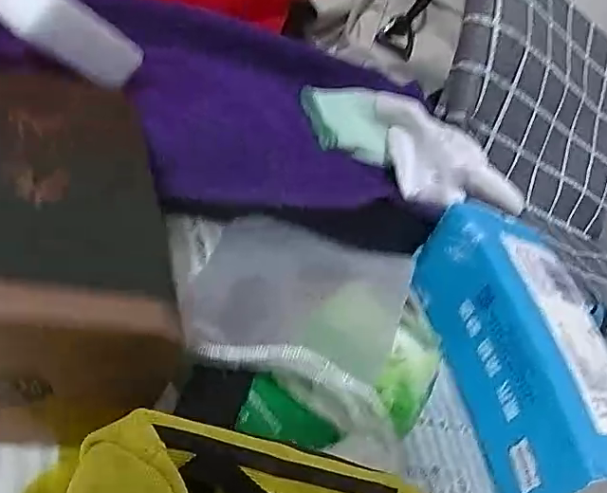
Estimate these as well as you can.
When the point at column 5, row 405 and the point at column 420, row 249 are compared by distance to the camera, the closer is the point at column 5, row 405.
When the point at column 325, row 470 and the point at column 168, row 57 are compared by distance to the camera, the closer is the point at column 325, row 470.
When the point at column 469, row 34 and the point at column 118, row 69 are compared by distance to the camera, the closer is the point at column 118, row 69.
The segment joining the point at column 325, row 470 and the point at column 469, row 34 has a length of 40.1 cm.
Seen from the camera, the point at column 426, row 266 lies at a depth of 31.8 cm.
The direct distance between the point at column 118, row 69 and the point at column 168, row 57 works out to 8.6 cm.
